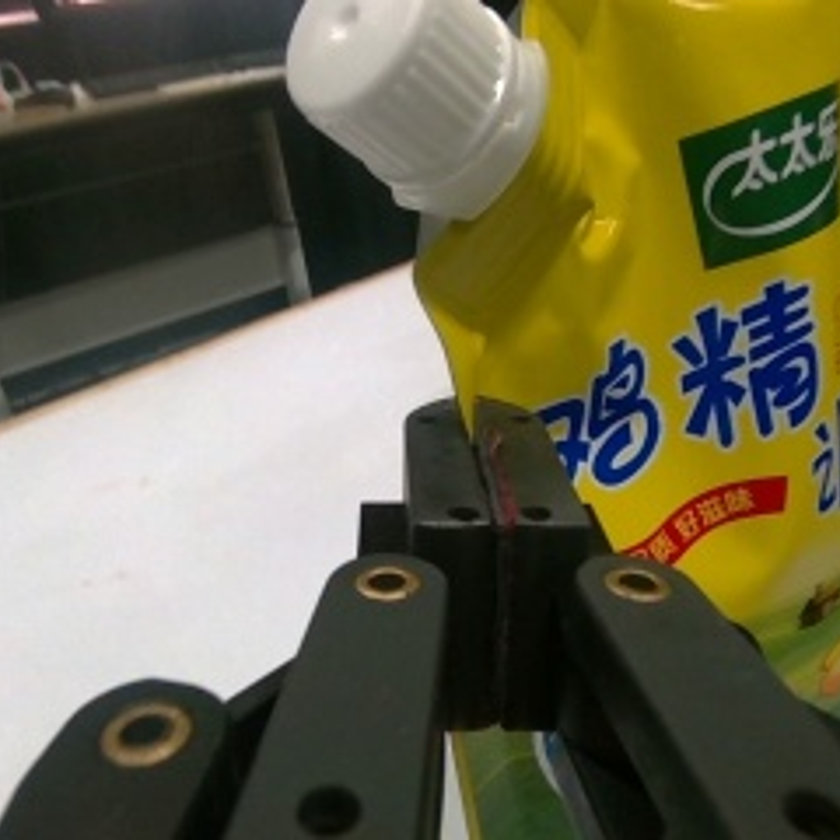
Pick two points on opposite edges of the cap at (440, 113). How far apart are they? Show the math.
Actual span ≈ 2.8 cm
Opposite edges: (302, 113), (544, 113)
Apparent span = 544 - 302 = 242 px
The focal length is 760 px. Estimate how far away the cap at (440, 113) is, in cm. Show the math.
Depth = focal length * actual span / apparent span = 760 * 2.8 / 242 = 8.8 cm
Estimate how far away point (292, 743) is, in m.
0.05
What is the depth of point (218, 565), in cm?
31.3
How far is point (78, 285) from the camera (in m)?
1.63
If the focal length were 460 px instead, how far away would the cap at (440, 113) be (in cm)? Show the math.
Depth = focal length * actual span / apparent span = 460 * 2.8 / 242 = 5.3 cm
